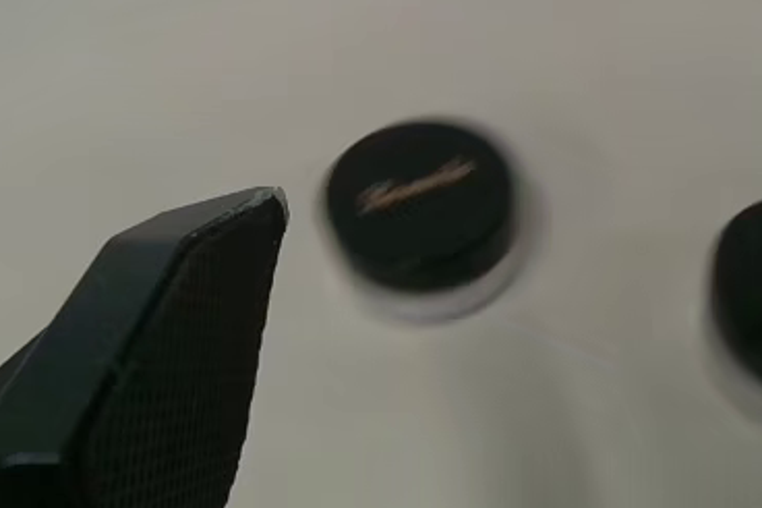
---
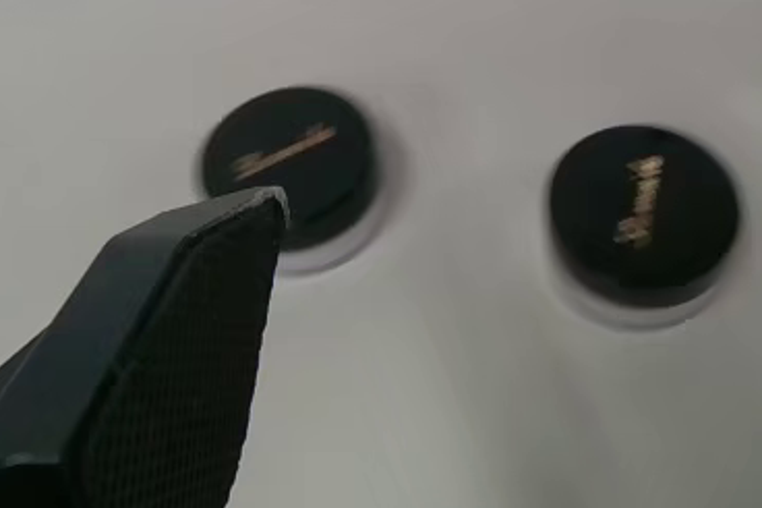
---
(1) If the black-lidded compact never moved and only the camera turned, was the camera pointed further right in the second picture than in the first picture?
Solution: no
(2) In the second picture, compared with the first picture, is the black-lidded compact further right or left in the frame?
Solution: right
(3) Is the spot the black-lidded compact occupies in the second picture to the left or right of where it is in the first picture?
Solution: right
